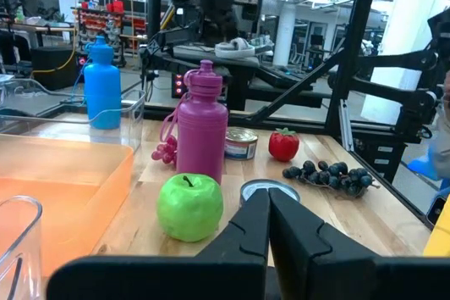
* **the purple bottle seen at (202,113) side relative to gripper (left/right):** left
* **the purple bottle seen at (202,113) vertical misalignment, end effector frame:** down 2.8 centimetres
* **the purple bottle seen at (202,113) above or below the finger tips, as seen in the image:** above
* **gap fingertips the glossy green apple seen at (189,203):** 20.5 centimetres
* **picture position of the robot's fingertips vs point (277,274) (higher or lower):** higher
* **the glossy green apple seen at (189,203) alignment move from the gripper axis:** left 7.0 centimetres, down 10.2 centimetres
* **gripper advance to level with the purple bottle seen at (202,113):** 28.1 centimetres
